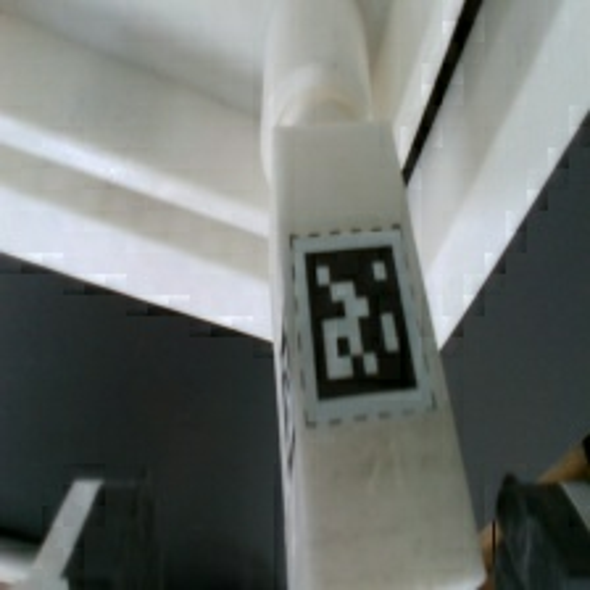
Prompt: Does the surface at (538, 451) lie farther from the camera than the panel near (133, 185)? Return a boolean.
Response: true

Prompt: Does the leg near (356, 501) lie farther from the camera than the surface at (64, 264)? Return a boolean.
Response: false

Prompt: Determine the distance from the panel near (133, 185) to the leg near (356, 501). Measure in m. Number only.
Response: 0.095

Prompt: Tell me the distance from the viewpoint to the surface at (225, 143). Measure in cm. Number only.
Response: 14.1

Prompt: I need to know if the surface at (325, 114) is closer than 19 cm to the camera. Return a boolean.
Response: true

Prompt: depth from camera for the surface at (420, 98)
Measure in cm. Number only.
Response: 11.4

